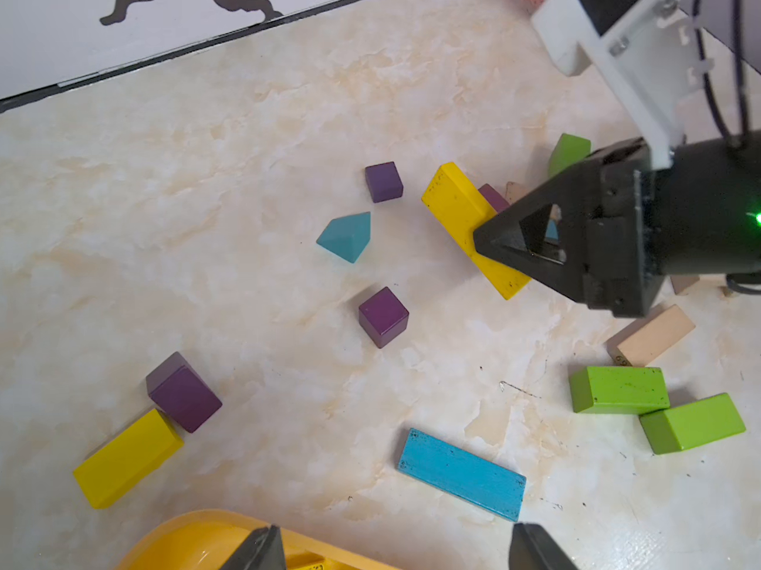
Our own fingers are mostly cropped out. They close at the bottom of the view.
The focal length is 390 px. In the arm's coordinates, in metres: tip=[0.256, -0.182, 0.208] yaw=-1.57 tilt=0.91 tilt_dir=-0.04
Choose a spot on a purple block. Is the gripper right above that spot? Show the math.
Purple block: pixel (179, 392)
Going straight down, the gripper lands at: (376, 534)
Gap right in the picture ≈ -0.142 m
Gap up in the picture ≈ 0.084 m
Picture right, in the arm's axes = (cos(yaw), sin(yaw)) = (cos(-1.57), sin(-1.57)) = (0.001, -1.000)
Picture up, in the arm's axes = (-sin(yaw), cos(yaw)) = (1.000, 0.001)
Move = gap right × picture right + gap up × picture up = -0.142 × (0.001, -1.000) + 0.084 × (1.000, 0.001) = (0.084, 0.142) m
Goal = tip + move = (0.256, -0.182) + (0.084, 0.142) = (0.340, -0.040) m
Length of the move = √(0.084² + 0.142²) = 0.165 m
Lined up (within 0.02 m)? 0.165 ≥ 0.02, so no
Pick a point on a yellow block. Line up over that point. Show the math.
Yellow block: pixel (144, 446)
Going straight down, the gripper lands at: (376, 534)
Gap right in the picture ≈ -0.161 m
Gap up in the picture ≈ 0.051 m
Picture right, in the arm's axes = (cos(yaw), sin(yaw)) = (cos(-1.57), sin(-1.57)) = (0.001, -1.000)
Picture up, in the arm's axes = (-sin(yaw), cos(yaw)) = (1.000, 0.001)
Move = gap right × picture right + gap up × picture up = -0.161 × (0.001, -1.000) + 0.051 × (1.000, 0.001) = (0.051, 0.161) m
Goal = tip + move = (0.256, -0.182) + (0.051, 0.161) = (0.307, -0.021) m
Length of the move = √(0.051² + 0.161²) = 0.169 m
Lined up before moving (within 0.02 m)? 0.169 ≥ 0.02, so no
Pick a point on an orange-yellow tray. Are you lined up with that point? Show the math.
Orange-yellow tray: pixel (175, 558)
Going straight down, the gripper lands at: (376, 534)
Gap right in the picture ≈ -0.122 m
Gap up in the picture ≈ -0.012 m
Picture right, in the arm's axes = (cos(yaw), sin(yaw)) = (cos(-1.57), sin(-1.57)) = (0.001, -1.000)
Picture up, in the arm's axes = (-sin(yaw), cos(yaw)) = (1.000, 0.001)
Move = gap right × picture right + gap up × picture up = -0.122 × (0.001, -1.000) + (-0.012) × (1.000, 0.001) = (-0.012, 0.122) m
Goal = tip + move = (0.256, -0.182) + (-0.012, 0.122) = (0.244, -0.060) m
Length of the move = √((-0.012)² + 0.122²) = 0.123 m
Lined up (within 0.02 m)? 0.123 ≥ 0.02, so no
